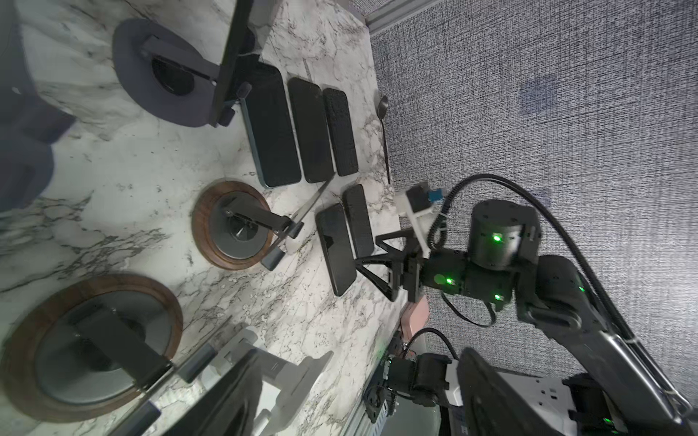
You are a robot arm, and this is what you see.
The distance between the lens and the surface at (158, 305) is 8.0 inches.
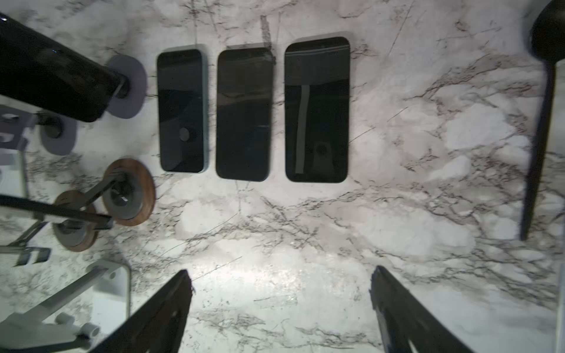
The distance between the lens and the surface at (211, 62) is 10.0 inches.
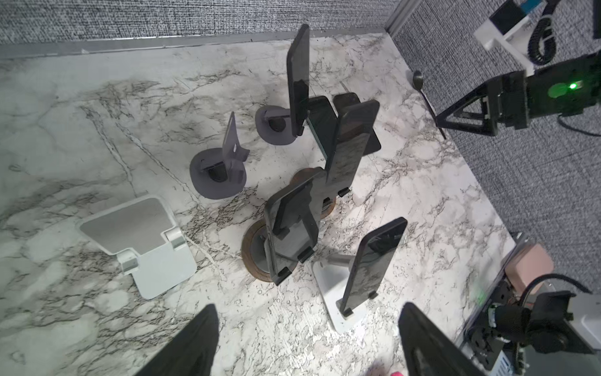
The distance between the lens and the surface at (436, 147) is 23.5 inches.
